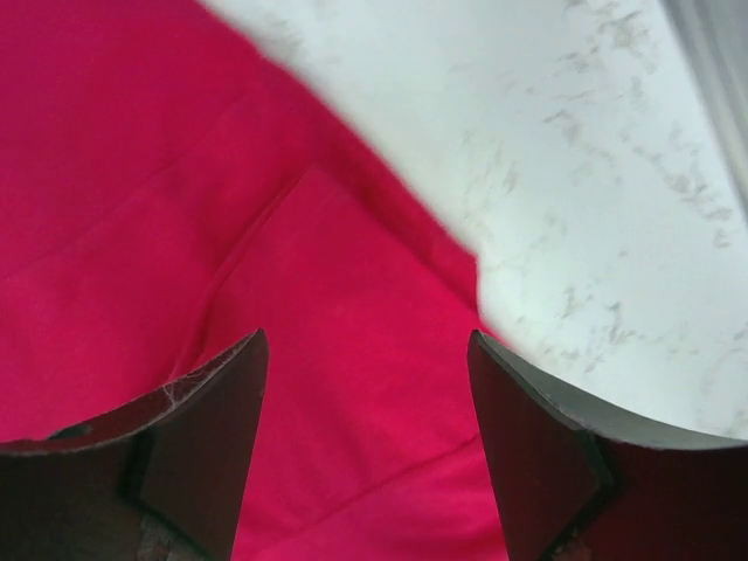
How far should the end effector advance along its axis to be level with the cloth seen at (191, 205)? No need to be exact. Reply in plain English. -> Along the tool axis, the cloth seen at (191, 205) sits beyond the tool tip by 10cm.
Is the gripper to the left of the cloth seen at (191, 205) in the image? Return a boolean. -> False
